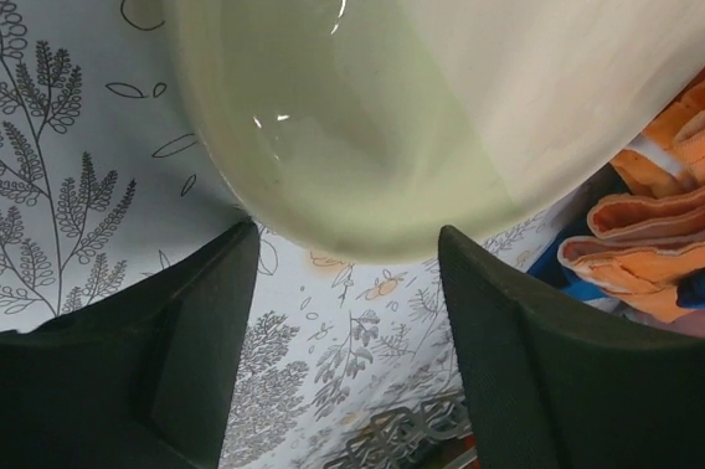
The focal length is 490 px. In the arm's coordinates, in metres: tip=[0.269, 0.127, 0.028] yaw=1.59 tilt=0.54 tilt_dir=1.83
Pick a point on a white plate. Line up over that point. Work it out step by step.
White plate: at (402, 71)
Going straight down, the gripper lands at: (333, 221)
Offset right in the picture ≈ 0.024 m
Offset up in the picture ≈ 0.046 m
Picture right, in the arm's axes = (cos(yaw), sin(yaw)) = (cos(1.59), sin(1.59)) = (-0.019, 1.000)
Picture up, in the arm's axes = (-sin(yaw), cos(yaw)) = (-1.000, -0.019)
Move = offset right * picture right + offset up * picture up = 0.024 * (-0.019, 1.000) + 0.046 * (-1.000, -0.019) = (-0.046, 0.023) m
New position = tip + move = (0.269, 0.127) + (-0.046, 0.023) = (0.223, 0.150) m
Distance to move = sqrt((-0.046)^2 + 0.023^2) = 0.051 m
Lined up before moving (within 0.02 m)? 0.051 >= 0.02, so no
